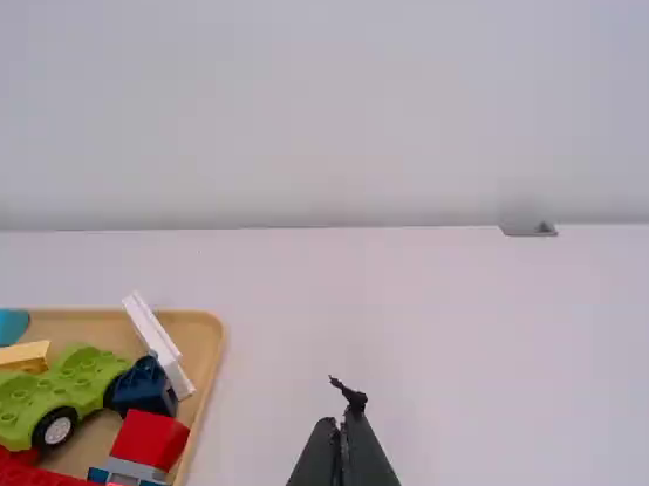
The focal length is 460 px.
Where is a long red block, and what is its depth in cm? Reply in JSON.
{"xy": [152, 439], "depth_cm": 27.6}
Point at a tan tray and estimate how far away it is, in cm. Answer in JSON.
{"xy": [196, 332], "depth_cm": 39.8}
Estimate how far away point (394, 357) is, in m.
0.38
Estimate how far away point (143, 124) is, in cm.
51.8
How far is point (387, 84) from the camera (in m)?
0.51
